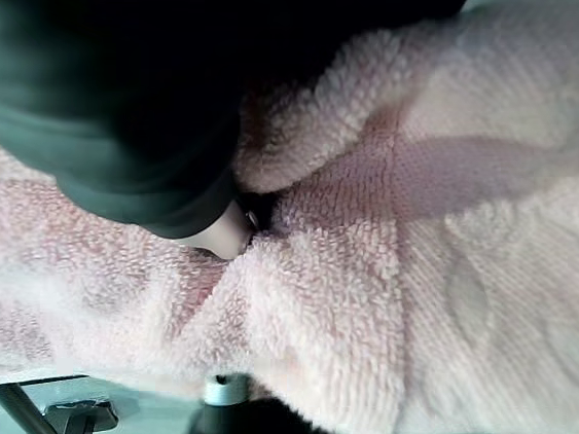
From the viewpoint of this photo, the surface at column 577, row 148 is 12.1 centimetres away.
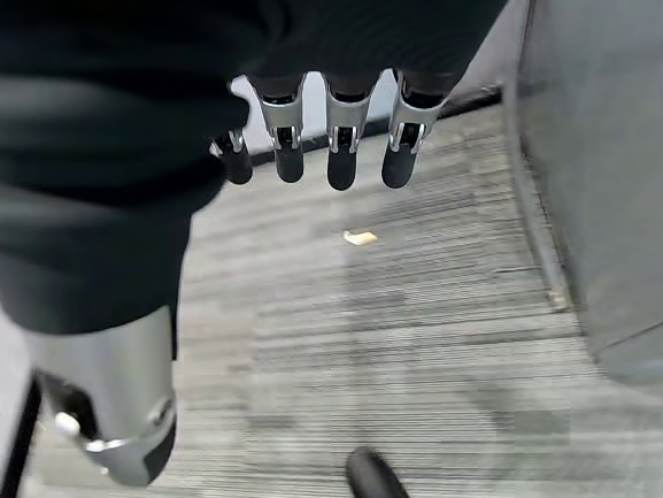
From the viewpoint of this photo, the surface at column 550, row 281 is 61.2 centimetres away.
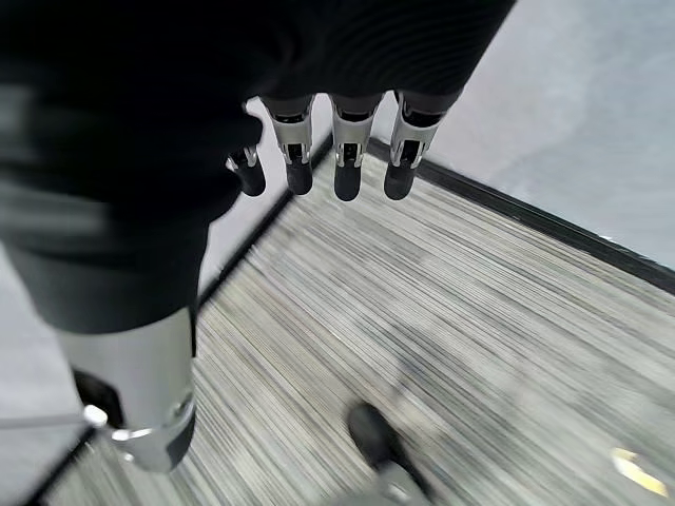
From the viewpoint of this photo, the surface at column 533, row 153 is 47.6 centimetres away.
